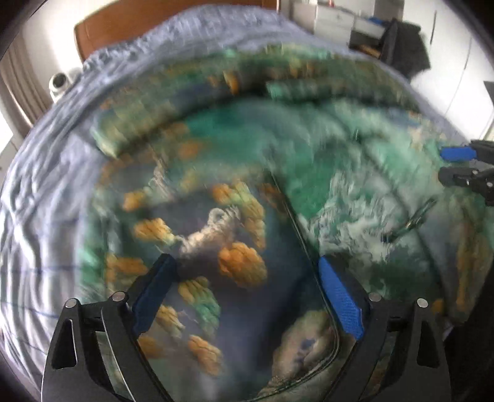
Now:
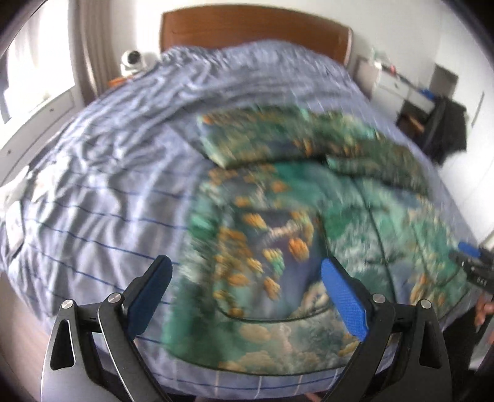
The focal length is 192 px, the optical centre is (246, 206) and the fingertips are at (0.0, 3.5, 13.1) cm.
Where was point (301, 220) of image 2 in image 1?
[234, 200]
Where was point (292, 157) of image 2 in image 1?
[211, 102]
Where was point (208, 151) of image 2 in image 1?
[98, 142]
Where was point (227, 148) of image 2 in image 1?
[115, 128]
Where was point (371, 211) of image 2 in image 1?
[363, 143]
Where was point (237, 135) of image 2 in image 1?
[129, 105]
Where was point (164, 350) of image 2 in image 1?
out of view
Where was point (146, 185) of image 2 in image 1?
[47, 219]
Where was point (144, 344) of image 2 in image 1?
out of view
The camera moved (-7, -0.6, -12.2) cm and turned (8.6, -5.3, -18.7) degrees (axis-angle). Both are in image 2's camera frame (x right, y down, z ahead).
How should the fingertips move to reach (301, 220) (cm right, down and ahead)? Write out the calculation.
Same point in image 1: (234, 200)
Lens distortion: small
Corrected for the turn = (234, 200) rotated by (-8.6, 5.3, 18.7) degrees = (249, 228)
Parallax in x = 249 - 301 = -52 px
Pixels from centre = 249 - 246 = 3 px
Depth = (focal length · move right - pixels from centre · move ahead) / parallax = (192 · (-7) - 3 · (-12.2)) / (-52) = (-1344 - (-36.6)) / (-52) = -1307.4 / (-52) = 25.1 cm
Right of the camera ≈ 7.4 cm
Down from the camera ≈ 2.0 cm
From the fingertips = (right, down, depth) - fingertips = (7.4, 2.0, 25.1) - (0.0, 3.5, 13.1) = (7.4, -1.5, 12.0) cm
Is that point where the fingertips would close? no
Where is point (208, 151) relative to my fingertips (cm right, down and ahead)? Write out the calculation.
Same point in image 1: (98, 142)
Lens distortion: too large to triangulate
Depth by eye ≈ 32.9 cm
Right of the camera ≈ -6.7 cm
Down from the camera ≈ -9.9 cm
From the fingertips = (right, down, depth) - fingertips = (-6.7, -9.9, 32.9) - (0.0, 3.5, 13.1) = (-6.7, -13.4, 19.8) cm
Is that point where the fingertips would close? no
